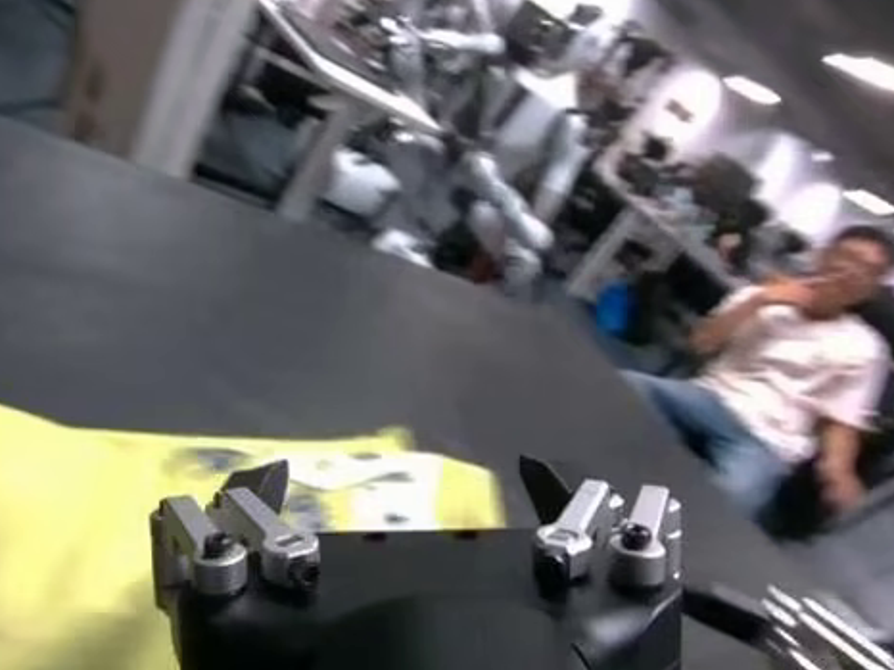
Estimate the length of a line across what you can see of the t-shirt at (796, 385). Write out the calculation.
Actual span ≈ 44.2 cm
Edge pixels: (756, 434), (853, 317)
Span in pixels = √((853 − 756)² + (434 − 317)²) = 152 px
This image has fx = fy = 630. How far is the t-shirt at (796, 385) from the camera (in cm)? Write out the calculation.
Depth = focal length × actual span / span in pixels = 630 × 44.2 / 152 = 183.2 cm
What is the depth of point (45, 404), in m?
0.314
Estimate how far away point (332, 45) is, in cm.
156.6
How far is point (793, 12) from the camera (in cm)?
520.0
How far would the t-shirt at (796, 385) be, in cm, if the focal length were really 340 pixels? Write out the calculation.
Depth = focal length × actual span / span in pixels = 340 × 44.2 / 152 = 98.9 cm
